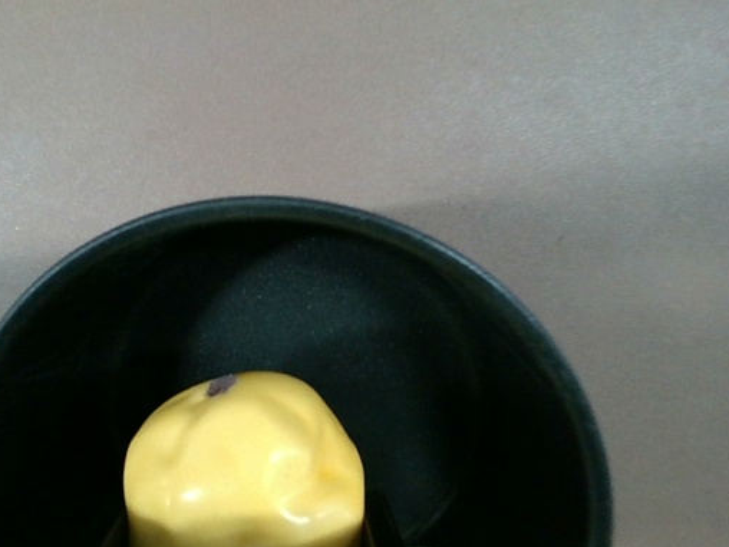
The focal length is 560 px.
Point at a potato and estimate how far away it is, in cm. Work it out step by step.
Position in the image: (244, 519)
Edge pixels: (128, 513), (362, 513)
Size in the image = 362 − 128 = 234 px
Physical size ≈ 5.7 cm
Depth = focal length × physical size / size in the image = 560 × 5.7 / 234 = 13.6 cm
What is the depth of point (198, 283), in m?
0.214
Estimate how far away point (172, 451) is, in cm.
13.4
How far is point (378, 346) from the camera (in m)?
0.211
